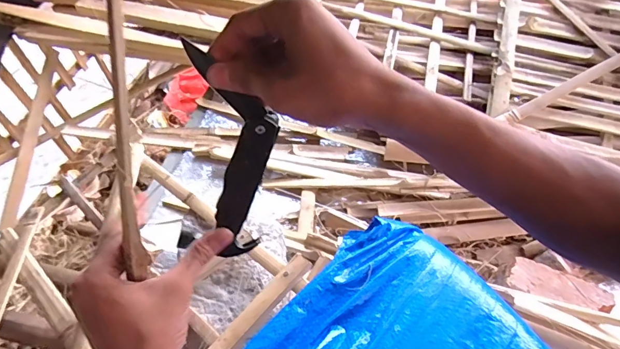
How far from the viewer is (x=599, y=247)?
0.916 feet

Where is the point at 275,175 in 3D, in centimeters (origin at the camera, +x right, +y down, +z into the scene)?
(-6.6, 0.2, 82.4)

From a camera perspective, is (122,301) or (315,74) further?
(122,301)

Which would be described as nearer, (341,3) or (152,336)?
(152,336)

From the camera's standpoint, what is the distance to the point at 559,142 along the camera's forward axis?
2.311ft

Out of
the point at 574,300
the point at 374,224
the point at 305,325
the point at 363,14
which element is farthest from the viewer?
the point at 363,14

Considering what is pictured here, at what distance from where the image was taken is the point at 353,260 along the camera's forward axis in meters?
0.484

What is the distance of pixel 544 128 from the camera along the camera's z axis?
72.6cm

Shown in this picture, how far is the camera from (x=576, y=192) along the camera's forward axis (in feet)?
0.865

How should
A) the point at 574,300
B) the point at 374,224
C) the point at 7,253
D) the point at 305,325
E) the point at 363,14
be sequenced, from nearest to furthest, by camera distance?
the point at 305,325 < the point at 374,224 < the point at 574,300 < the point at 7,253 < the point at 363,14

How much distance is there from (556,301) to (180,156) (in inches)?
29.01

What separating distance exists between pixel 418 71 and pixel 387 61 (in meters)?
0.067

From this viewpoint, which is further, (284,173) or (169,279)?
(284,173)

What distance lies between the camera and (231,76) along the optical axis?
0.291 metres

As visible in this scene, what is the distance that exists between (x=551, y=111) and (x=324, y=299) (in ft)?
1.898

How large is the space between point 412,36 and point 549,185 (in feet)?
2.146

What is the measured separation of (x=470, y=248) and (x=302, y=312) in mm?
386

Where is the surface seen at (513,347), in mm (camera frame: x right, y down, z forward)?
(226, 192, 430)

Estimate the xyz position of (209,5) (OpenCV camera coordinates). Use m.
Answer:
(-0.241, -0.412, 1.015)

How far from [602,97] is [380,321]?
2.120 feet

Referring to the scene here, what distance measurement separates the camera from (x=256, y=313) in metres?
0.511

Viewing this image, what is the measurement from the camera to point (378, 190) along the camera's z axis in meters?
0.779

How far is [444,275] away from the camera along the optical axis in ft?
1.588
